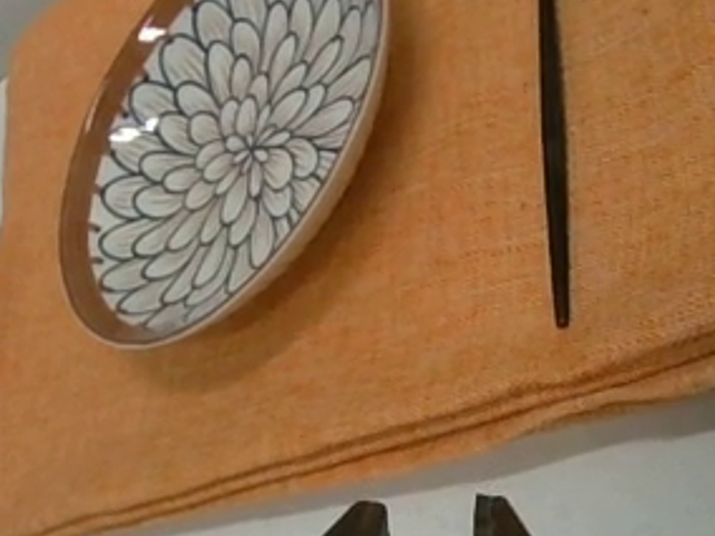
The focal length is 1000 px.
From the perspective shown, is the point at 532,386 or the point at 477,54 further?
the point at 477,54

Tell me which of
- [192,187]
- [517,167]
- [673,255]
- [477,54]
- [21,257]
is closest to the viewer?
[673,255]

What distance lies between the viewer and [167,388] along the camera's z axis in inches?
17.33

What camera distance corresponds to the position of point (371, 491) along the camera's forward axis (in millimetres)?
348

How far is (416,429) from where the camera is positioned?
31.6 centimetres

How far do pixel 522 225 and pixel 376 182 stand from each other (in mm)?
76

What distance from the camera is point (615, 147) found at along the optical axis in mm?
320

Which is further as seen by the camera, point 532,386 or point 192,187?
point 192,187

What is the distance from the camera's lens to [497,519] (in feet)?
0.415

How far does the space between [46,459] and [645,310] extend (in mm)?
317

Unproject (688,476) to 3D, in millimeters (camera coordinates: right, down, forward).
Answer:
(93, 58, 267)

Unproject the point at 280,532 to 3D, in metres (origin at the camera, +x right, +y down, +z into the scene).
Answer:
(-0.029, 0.100, 0.371)

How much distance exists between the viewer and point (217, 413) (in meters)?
0.401

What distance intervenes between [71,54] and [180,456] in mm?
298

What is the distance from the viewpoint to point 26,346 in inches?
21.04

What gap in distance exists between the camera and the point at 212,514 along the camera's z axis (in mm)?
402

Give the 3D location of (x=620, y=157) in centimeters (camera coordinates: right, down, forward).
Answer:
(8.4, -3.5, 31.7)

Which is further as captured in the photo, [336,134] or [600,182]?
[336,134]

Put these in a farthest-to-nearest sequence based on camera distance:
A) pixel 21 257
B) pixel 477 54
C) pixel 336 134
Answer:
pixel 21 257, pixel 336 134, pixel 477 54

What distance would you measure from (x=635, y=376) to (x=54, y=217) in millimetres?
388

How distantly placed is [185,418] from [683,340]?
0.745 ft

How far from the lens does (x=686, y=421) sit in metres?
0.274
